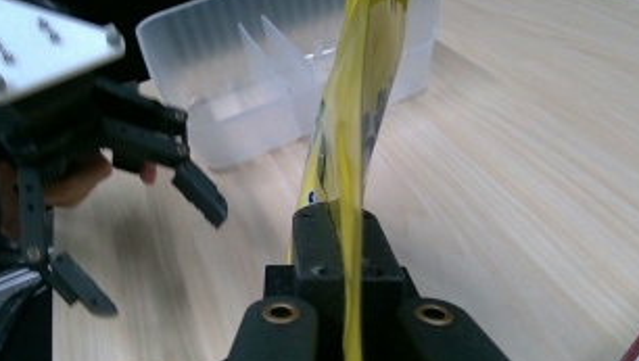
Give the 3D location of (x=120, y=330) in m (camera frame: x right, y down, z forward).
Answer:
(-0.127, 0.096, 0.275)

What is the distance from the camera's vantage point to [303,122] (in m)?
0.379

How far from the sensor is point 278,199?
34.4 cm

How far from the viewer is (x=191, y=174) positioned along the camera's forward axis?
10.00 inches

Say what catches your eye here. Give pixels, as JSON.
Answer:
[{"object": "yellow pouch", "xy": [349, 111]}]

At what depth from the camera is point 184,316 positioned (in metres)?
0.277

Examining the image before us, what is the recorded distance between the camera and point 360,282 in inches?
2.91

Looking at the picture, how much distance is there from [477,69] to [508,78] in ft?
0.098

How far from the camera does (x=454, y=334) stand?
0.214 ft

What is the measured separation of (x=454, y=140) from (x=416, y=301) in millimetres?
309

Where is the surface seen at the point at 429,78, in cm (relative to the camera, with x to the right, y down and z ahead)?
(10.1, -9.5, 43.8)

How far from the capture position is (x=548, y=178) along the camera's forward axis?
1.065 ft

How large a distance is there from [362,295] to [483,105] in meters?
0.357

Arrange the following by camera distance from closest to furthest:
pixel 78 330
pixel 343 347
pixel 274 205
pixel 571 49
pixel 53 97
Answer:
pixel 343 347 < pixel 53 97 < pixel 78 330 < pixel 274 205 < pixel 571 49

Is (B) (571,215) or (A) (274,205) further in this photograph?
(A) (274,205)

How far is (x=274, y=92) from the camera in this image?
424mm

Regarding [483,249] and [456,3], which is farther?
[456,3]

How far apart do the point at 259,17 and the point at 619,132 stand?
12.58 inches
